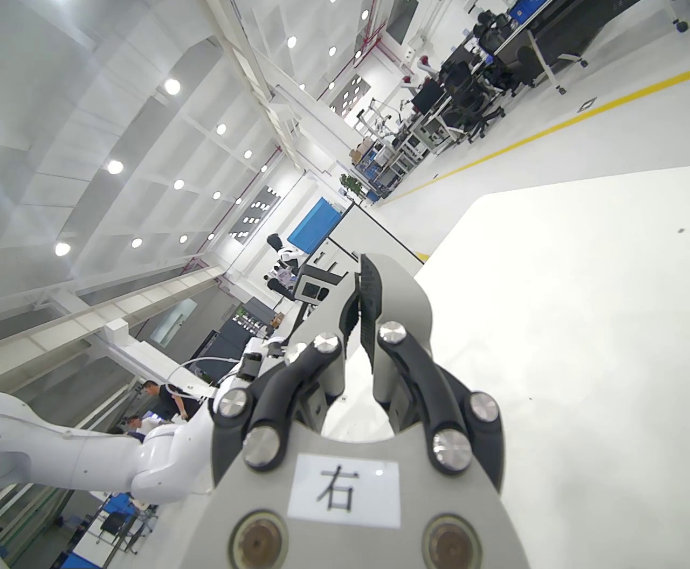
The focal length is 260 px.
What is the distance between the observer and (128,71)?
245.4cm

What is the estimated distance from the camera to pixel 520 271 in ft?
1.11

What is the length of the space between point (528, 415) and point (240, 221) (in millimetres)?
6473

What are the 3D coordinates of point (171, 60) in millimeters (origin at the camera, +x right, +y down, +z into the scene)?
(-2148, -2456, 2776)

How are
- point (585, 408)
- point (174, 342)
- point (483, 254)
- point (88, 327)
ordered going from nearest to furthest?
point (585, 408)
point (483, 254)
point (88, 327)
point (174, 342)

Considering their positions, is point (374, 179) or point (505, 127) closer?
point (505, 127)

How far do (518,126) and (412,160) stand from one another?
10.745 feet

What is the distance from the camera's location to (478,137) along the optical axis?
144.48 inches

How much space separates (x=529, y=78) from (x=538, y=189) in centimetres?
367.3

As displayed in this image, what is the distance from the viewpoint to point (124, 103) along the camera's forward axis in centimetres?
266.2

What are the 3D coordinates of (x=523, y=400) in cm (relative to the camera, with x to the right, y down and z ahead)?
(15.6, 11.9, 23.2)

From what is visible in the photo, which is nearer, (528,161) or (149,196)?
(528,161)

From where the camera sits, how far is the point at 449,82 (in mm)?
3749

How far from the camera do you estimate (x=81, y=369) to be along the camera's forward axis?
3658 millimetres

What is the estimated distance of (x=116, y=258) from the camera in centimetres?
414.4

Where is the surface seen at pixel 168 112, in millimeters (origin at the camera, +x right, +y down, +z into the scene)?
(-2528, -2160, 3317)

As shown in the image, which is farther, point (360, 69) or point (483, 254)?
point (360, 69)

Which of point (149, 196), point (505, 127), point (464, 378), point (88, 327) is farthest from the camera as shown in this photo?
point (149, 196)

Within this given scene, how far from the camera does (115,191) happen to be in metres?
3.37

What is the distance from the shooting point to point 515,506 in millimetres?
182

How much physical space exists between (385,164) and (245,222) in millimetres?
3463

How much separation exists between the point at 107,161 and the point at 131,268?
7.571 feet

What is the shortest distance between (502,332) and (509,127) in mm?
3429
